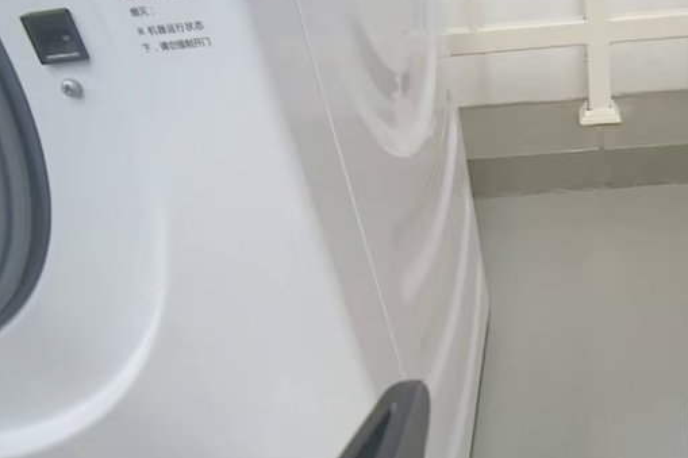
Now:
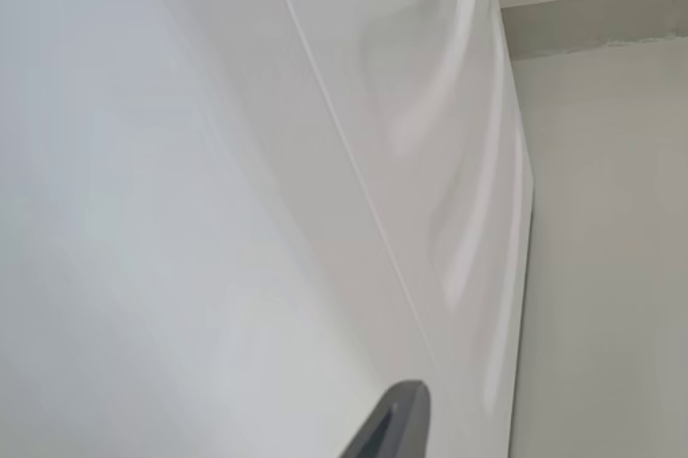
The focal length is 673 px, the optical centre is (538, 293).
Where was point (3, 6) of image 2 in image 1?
[234, 238]
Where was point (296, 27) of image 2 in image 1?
[363, 238]
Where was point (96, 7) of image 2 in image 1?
[282, 242]
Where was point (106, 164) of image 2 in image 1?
[262, 311]
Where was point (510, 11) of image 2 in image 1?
[474, 162]
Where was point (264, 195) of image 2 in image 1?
[344, 330]
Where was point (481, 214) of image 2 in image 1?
[451, 330]
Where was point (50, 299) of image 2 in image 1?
[199, 381]
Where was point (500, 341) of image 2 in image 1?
[461, 424]
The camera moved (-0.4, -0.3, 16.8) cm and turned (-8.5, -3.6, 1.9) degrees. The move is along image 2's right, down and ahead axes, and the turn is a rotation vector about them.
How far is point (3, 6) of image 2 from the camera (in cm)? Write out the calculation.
Match in image 1: (234, 238)
Lens distortion: too large to triangulate
Depth ~ 14.7 cm
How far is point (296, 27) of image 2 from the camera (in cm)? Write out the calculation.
Match in image 1: (363, 238)
Lens distortion: small
Corrected for the turn = (363, 238) rotated by (8.5, 3.6, -1.9) degrees = (401, 142)
Parallax in y = 142 - 27 = 115 px
Pixels from centre = 142 - 293 = -151 px
Depth = (focal length * move down - pixels from centre * move ahead) / parallax = (673 * (-0.3) - (-151) * 16.8) / 115 = (-201.9 - (-2536.8)) / 115 = 2334.9 / 115 = 20.3 cm
